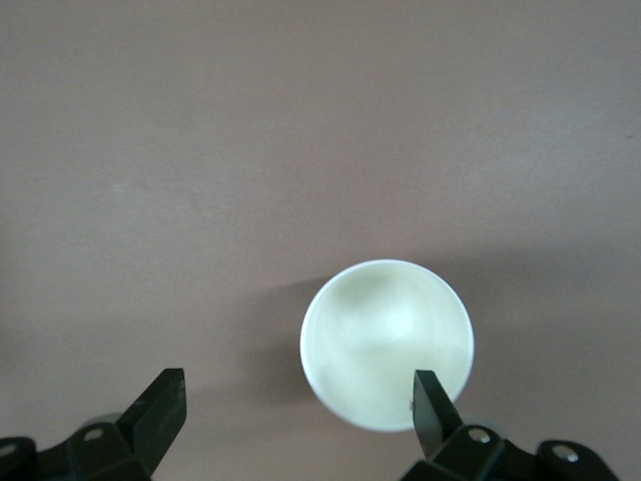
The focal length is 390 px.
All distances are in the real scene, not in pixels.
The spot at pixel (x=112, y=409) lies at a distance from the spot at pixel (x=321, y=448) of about 141 millimetres.
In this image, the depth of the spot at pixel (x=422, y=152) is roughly 256 millimetres.
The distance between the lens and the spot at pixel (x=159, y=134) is 255 millimetres.
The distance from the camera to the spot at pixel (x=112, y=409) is 255 millimetres.
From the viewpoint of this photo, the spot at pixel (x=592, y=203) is 256 millimetres away.
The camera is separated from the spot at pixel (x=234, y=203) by 255 millimetres.
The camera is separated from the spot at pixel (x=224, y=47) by 255 millimetres.
